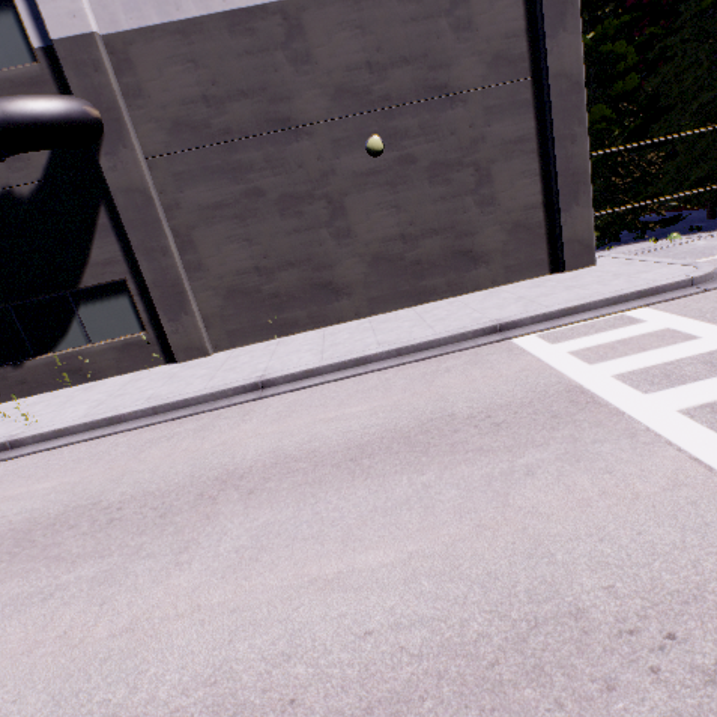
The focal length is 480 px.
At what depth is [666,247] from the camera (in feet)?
46.0

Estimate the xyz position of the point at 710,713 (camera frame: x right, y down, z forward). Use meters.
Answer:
(1.88, 1.90, 2.27)

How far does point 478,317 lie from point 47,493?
8.52 m

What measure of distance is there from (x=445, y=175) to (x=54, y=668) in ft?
40.7

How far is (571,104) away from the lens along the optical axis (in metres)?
12.3

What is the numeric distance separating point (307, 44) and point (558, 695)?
13.4 meters

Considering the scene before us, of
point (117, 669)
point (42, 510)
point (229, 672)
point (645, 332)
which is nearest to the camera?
point (229, 672)

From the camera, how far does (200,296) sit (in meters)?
13.3

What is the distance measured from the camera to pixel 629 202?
56.5 feet

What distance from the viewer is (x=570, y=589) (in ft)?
10.8

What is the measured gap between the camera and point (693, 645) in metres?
2.64

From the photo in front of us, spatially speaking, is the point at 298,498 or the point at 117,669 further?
the point at 298,498

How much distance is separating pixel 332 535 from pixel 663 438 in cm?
363

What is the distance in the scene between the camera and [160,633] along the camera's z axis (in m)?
3.98

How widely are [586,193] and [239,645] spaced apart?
13.4 meters

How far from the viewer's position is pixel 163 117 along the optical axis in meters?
12.3

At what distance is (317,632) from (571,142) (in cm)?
1317

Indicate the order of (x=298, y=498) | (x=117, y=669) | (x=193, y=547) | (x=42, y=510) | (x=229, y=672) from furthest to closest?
1. (x=42, y=510)
2. (x=298, y=498)
3. (x=193, y=547)
4. (x=117, y=669)
5. (x=229, y=672)

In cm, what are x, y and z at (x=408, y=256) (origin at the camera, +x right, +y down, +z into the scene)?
(141, -273, 1329)

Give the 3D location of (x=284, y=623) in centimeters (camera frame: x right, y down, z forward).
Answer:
(-57, 211, 372)

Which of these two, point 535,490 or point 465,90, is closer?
point 535,490

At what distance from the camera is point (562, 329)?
30.4ft

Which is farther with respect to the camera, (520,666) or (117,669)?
(117,669)
